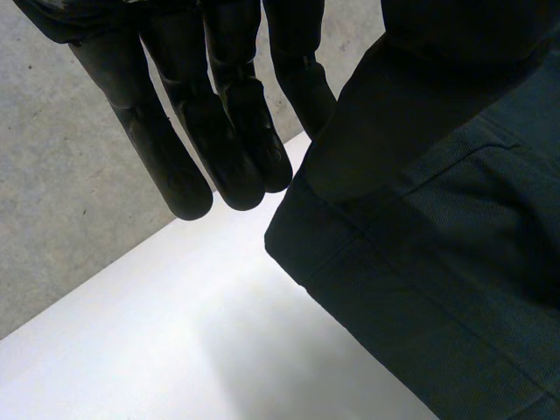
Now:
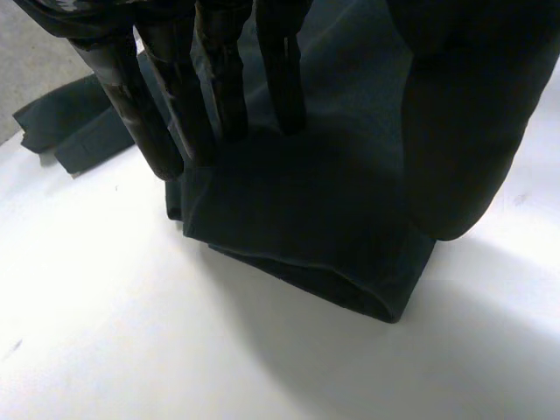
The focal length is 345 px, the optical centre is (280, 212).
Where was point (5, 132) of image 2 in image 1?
[112, 255]
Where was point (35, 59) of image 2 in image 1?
[154, 187]
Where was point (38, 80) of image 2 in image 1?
[153, 206]
